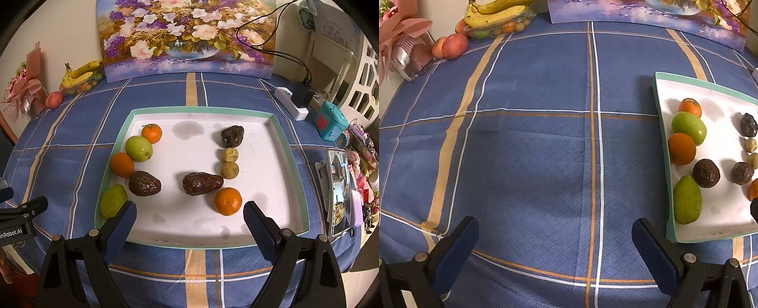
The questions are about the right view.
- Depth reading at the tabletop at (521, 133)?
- 9.6 inches
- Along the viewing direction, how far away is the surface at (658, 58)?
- 11.0 inches
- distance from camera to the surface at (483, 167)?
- 9.0 inches
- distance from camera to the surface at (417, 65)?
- 14.1 inches
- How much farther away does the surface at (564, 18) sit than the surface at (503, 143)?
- 4.8 inches
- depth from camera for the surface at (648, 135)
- 8.8 inches
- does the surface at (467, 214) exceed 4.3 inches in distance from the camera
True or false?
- true
